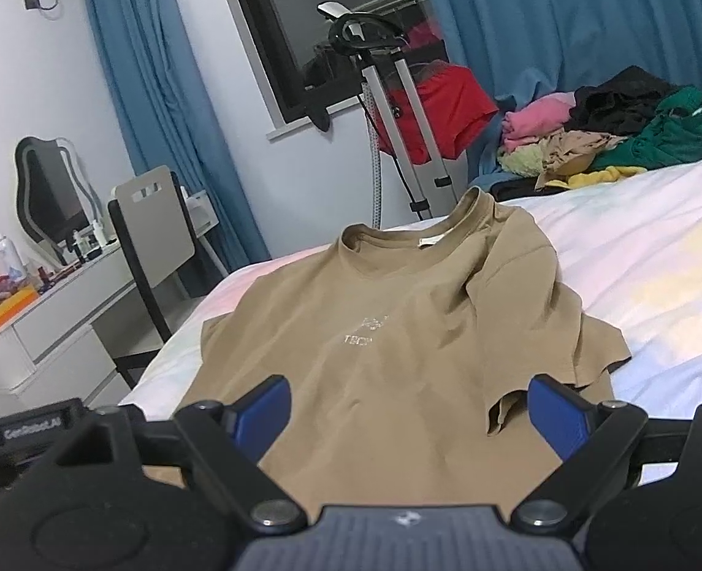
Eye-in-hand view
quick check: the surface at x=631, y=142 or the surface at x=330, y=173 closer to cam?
The surface at x=631, y=142
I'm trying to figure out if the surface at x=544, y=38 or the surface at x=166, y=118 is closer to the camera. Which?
The surface at x=544, y=38
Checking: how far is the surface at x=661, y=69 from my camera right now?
About 121 centimetres
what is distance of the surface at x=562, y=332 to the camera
About 31 centimetres
